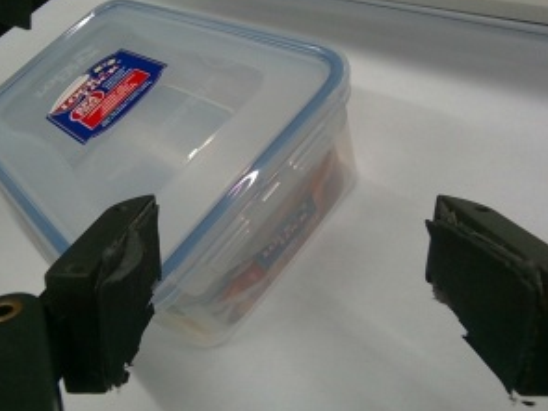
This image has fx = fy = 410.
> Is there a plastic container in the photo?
Yes, there is.
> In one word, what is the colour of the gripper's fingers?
Black
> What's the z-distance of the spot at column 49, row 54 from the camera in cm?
22.6 cm.
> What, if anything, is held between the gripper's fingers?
The gripper is not holding anything between its fingers.
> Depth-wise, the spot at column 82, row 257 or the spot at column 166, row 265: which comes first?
The spot at column 82, row 257.
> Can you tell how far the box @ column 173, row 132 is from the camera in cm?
15.0 cm.
